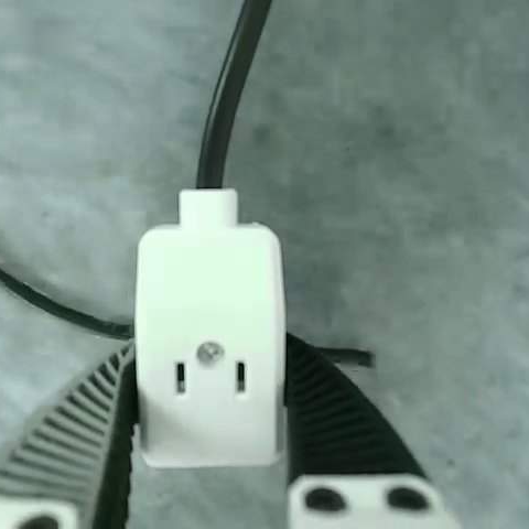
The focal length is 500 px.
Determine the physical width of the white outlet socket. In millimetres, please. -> It's about 31 mm across.
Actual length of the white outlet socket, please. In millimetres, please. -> I'd say 57 mm.
